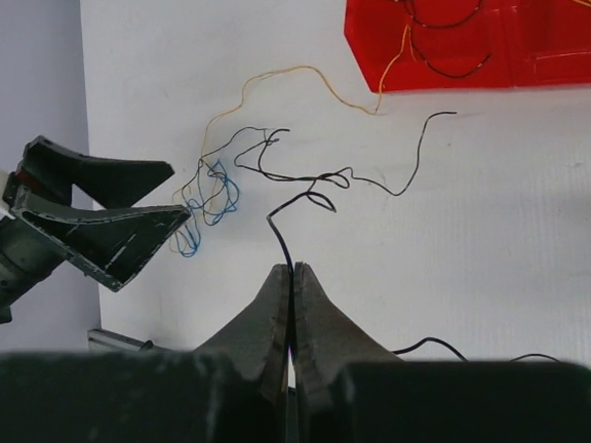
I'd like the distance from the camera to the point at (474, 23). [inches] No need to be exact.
approx. 14 inches

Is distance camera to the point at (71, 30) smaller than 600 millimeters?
no

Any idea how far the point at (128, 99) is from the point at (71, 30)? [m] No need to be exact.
approx. 0.32 meters

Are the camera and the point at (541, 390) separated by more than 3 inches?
no

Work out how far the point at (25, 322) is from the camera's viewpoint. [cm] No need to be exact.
approx. 81 centimeters

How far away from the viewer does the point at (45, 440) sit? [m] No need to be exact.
approx. 0.03 meters

